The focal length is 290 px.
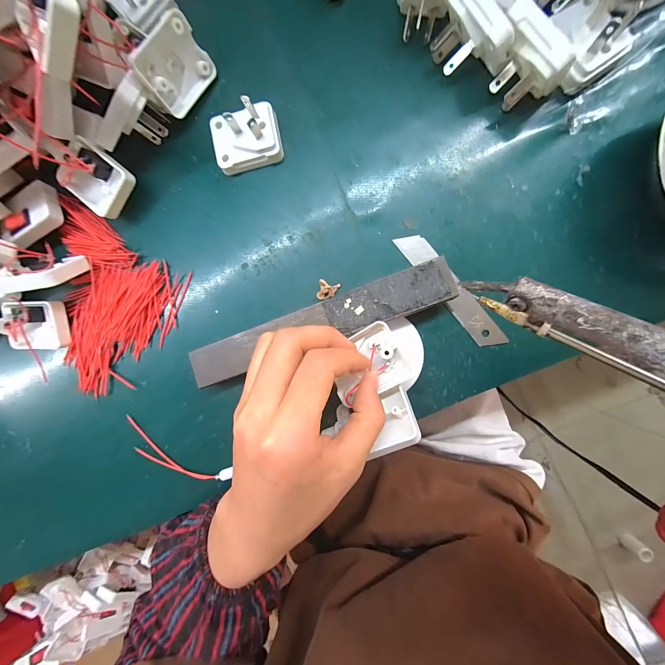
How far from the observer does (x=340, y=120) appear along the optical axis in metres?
0.206

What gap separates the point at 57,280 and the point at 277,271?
0.153m

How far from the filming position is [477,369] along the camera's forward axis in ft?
0.665

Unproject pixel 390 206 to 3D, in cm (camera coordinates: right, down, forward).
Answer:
(4.2, -9.1, 20.8)

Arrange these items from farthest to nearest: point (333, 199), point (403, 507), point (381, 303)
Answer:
point (403, 507), point (333, 199), point (381, 303)

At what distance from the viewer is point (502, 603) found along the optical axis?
0.224 m

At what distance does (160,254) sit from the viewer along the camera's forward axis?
0.740 feet

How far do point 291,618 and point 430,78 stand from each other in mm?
430

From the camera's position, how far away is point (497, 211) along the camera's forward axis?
0.198 metres

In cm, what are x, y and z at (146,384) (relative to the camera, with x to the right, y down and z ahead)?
(-15.0, 4.2, 23.3)

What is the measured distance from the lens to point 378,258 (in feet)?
0.691

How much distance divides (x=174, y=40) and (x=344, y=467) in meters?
0.294

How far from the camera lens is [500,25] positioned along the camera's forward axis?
163 mm

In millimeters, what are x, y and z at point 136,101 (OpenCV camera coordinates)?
(-128, -151, 189)

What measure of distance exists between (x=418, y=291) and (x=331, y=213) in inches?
3.41

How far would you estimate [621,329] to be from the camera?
3.94 inches

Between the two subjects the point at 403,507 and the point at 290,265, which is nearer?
the point at 290,265

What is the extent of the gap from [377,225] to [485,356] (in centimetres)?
12.1

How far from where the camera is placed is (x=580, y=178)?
0.194 meters

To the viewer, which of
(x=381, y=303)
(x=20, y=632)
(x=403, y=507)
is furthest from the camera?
(x=20, y=632)

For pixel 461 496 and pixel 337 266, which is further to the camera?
pixel 461 496

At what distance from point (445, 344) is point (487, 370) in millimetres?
33
